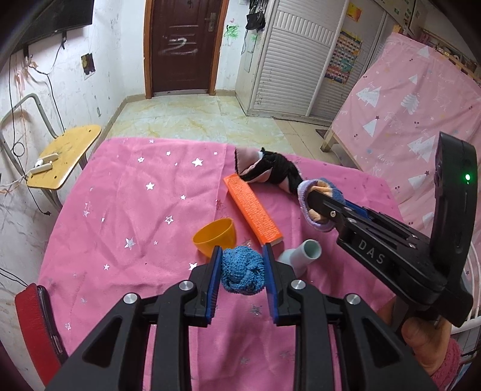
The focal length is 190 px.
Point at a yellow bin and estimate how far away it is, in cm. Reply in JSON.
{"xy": [219, 232], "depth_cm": 16.5}
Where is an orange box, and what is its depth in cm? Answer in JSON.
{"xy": [263, 226], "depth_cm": 18.2}
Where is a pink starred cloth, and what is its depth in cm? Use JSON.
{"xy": [122, 234], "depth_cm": 16.9}
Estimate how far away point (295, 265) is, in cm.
16.2
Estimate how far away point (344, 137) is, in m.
1.359
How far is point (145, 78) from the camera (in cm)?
160.6
